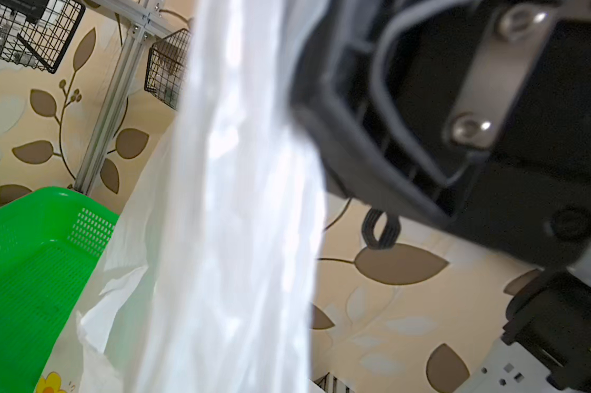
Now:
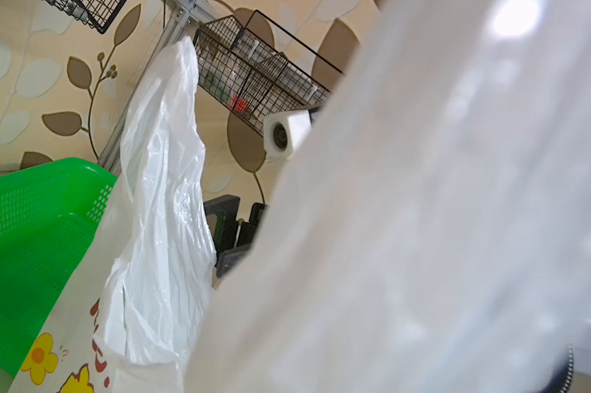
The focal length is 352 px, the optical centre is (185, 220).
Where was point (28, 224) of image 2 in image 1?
[9, 259]
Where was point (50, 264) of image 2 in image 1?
[35, 294]
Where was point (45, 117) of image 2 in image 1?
[15, 150]
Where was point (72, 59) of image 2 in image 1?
[34, 91]
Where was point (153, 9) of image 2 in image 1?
[108, 30]
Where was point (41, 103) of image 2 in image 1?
[10, 138]
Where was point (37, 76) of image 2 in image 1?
[1, 114]
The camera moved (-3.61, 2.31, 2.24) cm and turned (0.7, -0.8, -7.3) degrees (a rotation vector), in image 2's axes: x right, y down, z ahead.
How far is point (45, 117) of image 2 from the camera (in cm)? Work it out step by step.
Same point in image 1: (15, 150)
Lens distortion: small, but non-square pixels can throw off triangulation
Depth ≈ 65.5 cm
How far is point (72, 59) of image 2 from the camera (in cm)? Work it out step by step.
Same point in image 1: (34, 91)
Lens distortion: small, but non-square pixels can throw off triangulation
Depth ≈ 61.8 cm
